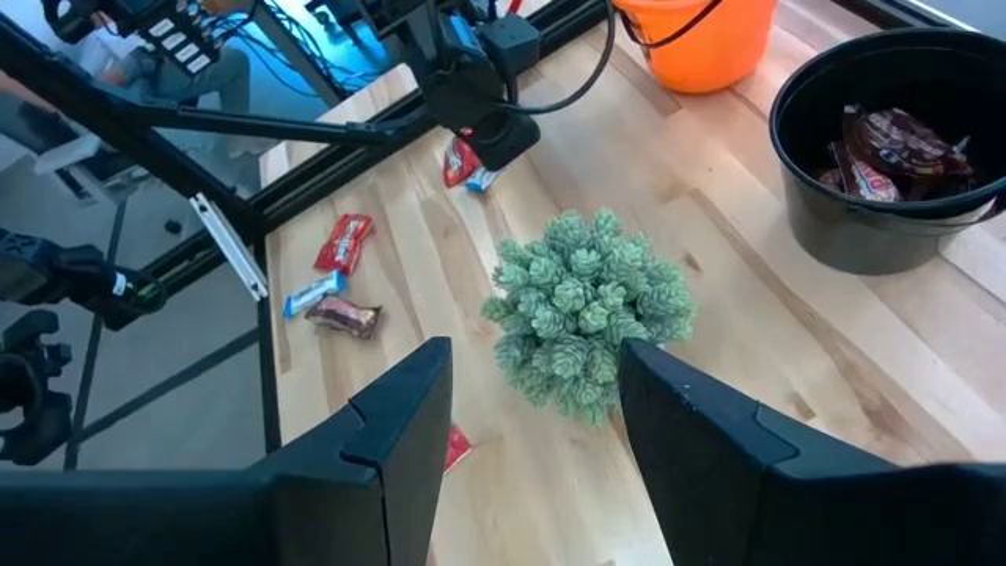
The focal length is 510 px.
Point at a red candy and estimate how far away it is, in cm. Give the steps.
Position in the image: (343, 246)
Endpoints: (333, 269), (356, 213)
Span in pixels = sqrt((356 - 333)**2 + (269 - 213)**2) = 61 px
True span ~ 7.6 cm
Depth = focal length * true span / span in pixels = 510 * 7.6 / 61 = 63.5 cm
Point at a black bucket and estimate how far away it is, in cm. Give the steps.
Position in the image: (923, 71)
Endpoints: (888, 32), (888, 272)
Span in pixels = 272 - 32 = 240 px
True span ~ 16.6 cm
Depth = focal length * true span / span in pixels = 510 * 16.6 / 240 = 35.3 cm
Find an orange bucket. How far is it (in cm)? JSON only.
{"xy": [700, 36], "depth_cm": 44.6}
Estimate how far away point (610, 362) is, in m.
0.323
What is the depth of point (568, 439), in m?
0.417
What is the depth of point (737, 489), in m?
0.064
